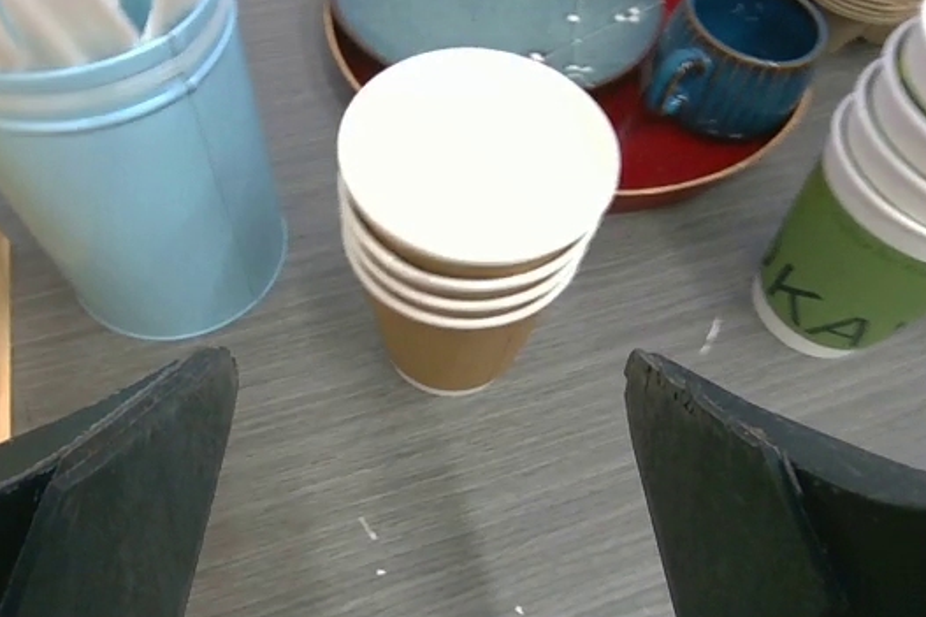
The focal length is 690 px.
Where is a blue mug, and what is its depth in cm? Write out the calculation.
Position in the image: (730, 71)
Endpoints: (666, 25), (806, 88)
Size in the image = √((806 - 666)² + (88 - 25)²) = 154 px
Real size ≈ 8.1 cm
Distance = focal length × real size / size in the image = 690 × 8.1 / 154 = 36.3 cm
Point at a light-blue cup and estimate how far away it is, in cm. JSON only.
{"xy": [129, 159], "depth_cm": 22.6}
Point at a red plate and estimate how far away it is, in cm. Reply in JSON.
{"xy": [672, 164], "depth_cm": 39.1}
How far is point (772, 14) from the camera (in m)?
0.40
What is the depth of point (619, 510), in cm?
28.8
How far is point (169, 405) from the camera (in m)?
0.11
